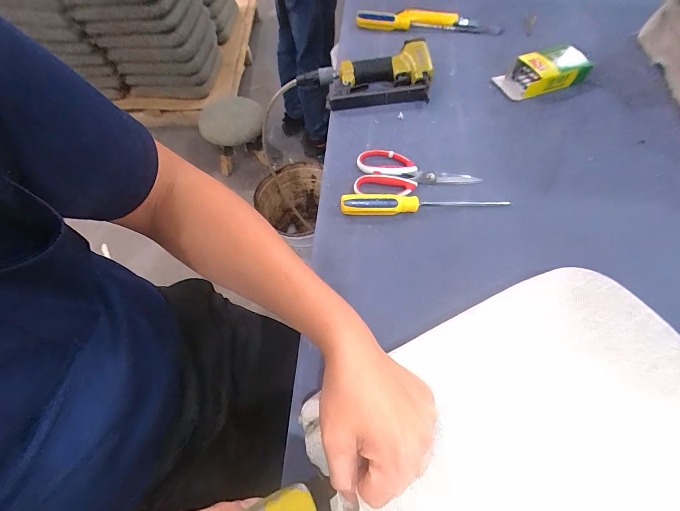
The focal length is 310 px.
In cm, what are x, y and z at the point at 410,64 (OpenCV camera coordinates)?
(13.5, -36.4, 59.9)

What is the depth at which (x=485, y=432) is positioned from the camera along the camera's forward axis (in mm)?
314

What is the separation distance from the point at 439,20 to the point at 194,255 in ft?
2.73

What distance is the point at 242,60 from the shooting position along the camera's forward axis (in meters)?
1.53

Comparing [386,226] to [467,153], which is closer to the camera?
[386,226]

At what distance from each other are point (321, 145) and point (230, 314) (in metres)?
1.23

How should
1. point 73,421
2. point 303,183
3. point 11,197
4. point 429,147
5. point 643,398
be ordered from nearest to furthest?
point 11,197 → point 73,421 → point 643,398 → point 429,147 → point 303,183

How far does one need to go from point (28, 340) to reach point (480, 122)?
637 millimetres

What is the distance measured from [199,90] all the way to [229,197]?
1558 mm

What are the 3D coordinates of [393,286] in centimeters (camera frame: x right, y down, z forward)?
(7.3, 4.2, 42.7)

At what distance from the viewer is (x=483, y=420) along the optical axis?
12.52 inches

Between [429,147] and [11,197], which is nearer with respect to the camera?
[11,197]

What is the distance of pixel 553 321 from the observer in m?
0.32

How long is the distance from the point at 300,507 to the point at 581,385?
0.28 metres

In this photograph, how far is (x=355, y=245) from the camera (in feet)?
1.49

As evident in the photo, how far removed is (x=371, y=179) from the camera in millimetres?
499

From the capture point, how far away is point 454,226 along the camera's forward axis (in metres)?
0.46

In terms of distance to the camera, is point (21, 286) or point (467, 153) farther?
point (467, 153)

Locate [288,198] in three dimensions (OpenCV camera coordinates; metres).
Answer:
(-0.206, -0.230, 1.264)

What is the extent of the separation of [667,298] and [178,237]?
0.67 metres

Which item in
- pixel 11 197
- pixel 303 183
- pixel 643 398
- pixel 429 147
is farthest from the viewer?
pixel 303 183

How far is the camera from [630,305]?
1.074 feet

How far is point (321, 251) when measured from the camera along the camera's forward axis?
0.45 meters
